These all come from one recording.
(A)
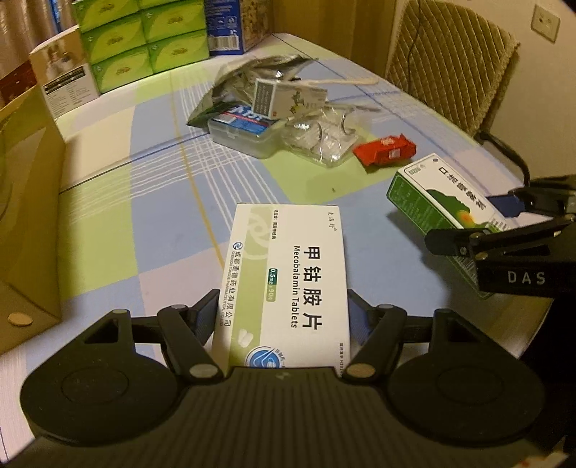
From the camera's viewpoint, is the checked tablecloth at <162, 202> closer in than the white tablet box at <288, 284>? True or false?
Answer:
false
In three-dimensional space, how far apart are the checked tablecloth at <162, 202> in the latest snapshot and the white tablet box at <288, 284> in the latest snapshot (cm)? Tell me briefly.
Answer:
That's roughly 17.0 cm.
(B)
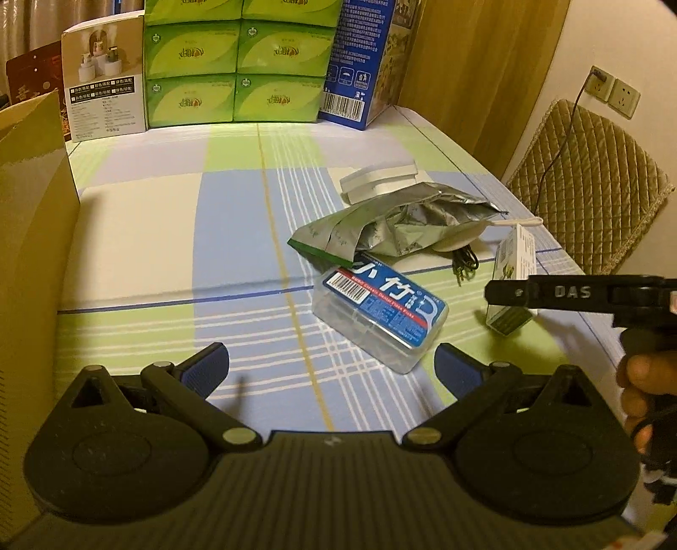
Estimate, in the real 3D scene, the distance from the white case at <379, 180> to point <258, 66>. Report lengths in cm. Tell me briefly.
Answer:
Best guess: 26.7 cm.
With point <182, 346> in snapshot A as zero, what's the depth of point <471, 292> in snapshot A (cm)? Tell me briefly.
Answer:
Looks like 10.8 cm.
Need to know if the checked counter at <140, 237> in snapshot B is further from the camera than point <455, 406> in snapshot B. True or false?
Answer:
true
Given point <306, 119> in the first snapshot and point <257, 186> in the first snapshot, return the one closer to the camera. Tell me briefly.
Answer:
Point <257, 186> in the first snapshot sits closer.
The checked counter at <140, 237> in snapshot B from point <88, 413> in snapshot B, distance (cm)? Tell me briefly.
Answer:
approx 22.1 cm
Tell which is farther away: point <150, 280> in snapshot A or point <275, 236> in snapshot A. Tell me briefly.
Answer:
Point <150, 280> in snapshot A, I'd say.
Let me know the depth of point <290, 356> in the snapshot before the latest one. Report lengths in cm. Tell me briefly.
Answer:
Approximately 12.0 cm.
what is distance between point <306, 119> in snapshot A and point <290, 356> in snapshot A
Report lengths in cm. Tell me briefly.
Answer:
They're about 26.0 cm apart.
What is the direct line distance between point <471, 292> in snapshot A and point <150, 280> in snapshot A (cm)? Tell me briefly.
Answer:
That's roughly 26.4 cm.
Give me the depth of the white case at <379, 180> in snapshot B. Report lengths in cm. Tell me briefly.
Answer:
Around 27.1 cm.
